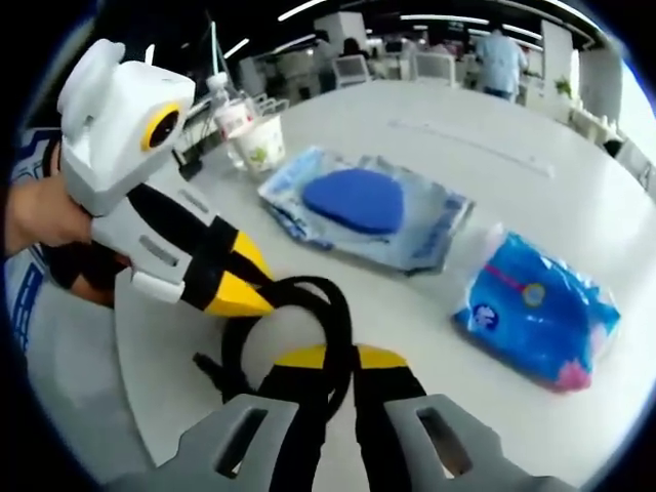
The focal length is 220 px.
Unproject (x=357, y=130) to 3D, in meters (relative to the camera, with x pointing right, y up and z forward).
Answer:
(0.034, 0.211, 0.345)

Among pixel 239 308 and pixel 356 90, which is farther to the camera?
pixel 356 90

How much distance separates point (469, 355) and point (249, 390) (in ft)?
0.477

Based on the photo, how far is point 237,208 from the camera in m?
0.258

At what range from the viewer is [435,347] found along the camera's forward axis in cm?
11.6

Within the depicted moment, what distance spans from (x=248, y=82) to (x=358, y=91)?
4.028 metres

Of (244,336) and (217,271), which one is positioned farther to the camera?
(244,336)

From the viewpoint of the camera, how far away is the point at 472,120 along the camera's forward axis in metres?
0.331

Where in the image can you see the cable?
(337,308)

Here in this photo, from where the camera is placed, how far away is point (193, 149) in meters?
1.432

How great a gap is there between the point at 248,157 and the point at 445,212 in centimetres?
23.8

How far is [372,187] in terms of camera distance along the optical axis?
20.4cm

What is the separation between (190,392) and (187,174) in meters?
0.449

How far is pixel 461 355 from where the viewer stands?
10.8 cm

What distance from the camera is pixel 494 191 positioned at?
19.1cm

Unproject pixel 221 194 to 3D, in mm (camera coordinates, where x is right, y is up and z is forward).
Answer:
(-181, 86, 298)

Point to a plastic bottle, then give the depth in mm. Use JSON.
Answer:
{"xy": [228, 108], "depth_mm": 241}

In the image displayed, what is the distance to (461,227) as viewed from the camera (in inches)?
5.73

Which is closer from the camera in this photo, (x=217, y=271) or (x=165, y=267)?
(x=165, y=267)
